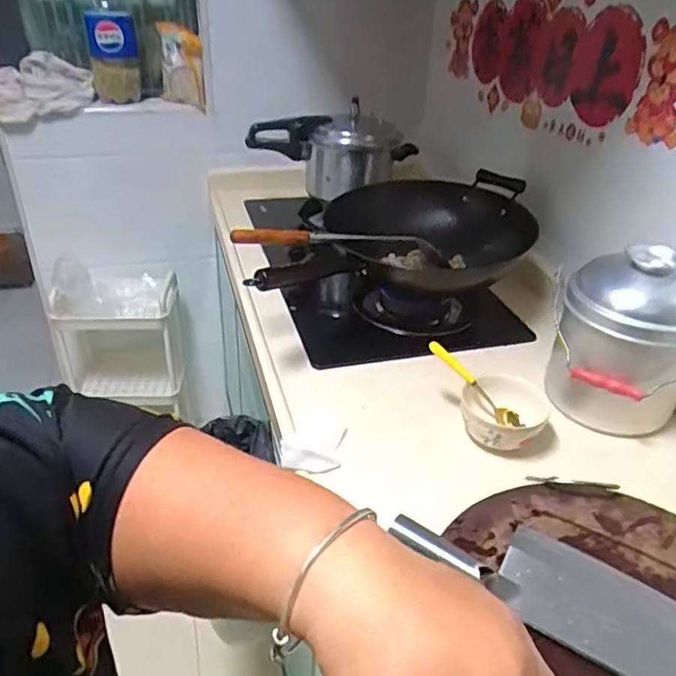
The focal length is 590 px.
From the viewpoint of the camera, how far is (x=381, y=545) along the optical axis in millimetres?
238

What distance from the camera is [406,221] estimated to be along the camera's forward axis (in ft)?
4.215

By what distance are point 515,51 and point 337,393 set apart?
0.966 meters

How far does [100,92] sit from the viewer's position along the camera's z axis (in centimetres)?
179.8

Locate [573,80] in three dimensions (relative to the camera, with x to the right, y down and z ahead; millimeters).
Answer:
(465, -508, 1165)

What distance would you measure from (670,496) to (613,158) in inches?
23.01

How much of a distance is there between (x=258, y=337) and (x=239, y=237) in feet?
0.554

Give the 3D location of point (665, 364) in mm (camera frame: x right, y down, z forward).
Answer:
(441, 36, 796)

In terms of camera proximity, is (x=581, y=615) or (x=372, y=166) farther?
(x=372, y=166)

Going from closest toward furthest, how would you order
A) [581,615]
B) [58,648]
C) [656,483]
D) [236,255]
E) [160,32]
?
[58,648]
[581,615]
[656,483]
[236,255]
[160,32]

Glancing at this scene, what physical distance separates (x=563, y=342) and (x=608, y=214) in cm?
29.3

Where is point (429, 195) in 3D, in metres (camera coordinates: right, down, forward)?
(0.199, -0.310, 1.290)

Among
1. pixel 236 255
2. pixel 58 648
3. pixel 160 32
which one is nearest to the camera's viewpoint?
pixel 58 648

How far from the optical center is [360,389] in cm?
91.8

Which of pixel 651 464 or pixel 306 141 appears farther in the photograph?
pixel 306 141

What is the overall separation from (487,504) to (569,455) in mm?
211

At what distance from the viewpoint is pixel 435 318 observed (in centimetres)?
113.0

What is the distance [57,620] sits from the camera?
25.1cm

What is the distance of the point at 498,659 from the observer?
7.93 inches

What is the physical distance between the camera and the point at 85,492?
28.0 cm

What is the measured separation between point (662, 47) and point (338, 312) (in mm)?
935

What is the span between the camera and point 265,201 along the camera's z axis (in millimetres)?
1762

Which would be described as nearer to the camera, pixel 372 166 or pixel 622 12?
pixel 622 12
